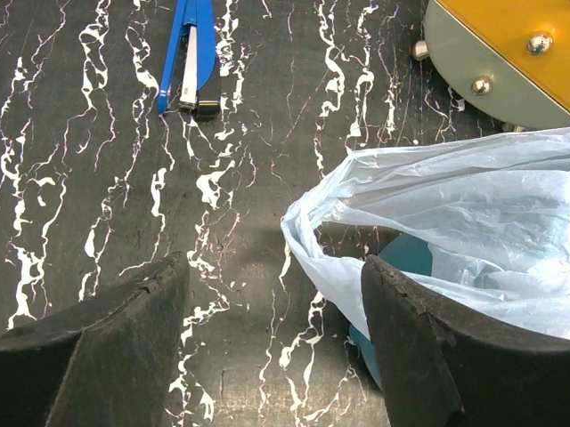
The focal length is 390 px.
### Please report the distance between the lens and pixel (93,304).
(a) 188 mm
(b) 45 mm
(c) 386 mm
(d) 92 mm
d

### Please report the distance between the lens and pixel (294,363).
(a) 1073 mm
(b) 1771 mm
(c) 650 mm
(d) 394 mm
d

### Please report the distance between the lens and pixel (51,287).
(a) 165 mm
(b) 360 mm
b

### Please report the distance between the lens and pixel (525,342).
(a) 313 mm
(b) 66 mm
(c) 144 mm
b

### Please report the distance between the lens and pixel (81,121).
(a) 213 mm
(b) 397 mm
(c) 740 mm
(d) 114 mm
b

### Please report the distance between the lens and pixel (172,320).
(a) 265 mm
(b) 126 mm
b

